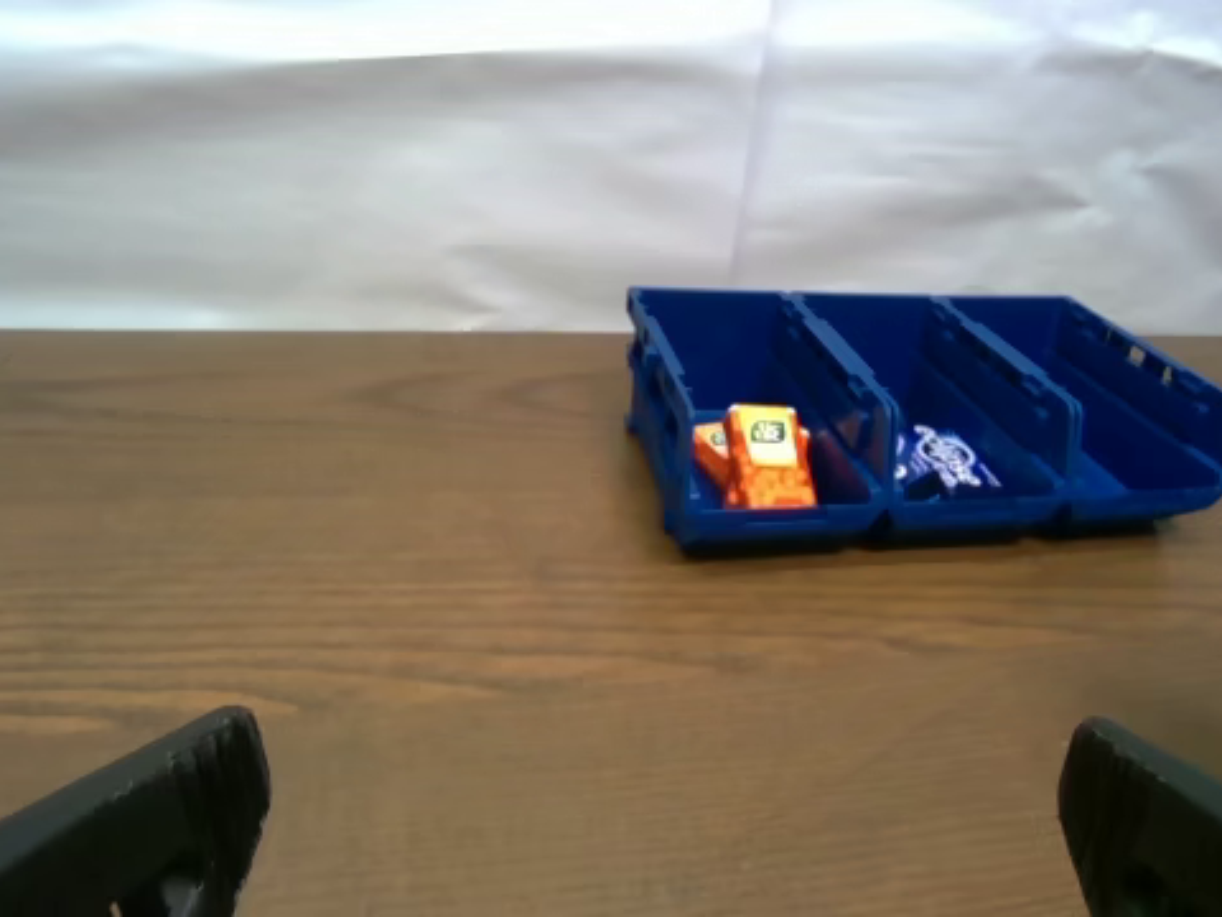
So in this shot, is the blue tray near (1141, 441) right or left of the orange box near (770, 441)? Right.
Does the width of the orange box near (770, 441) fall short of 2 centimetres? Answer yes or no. No.
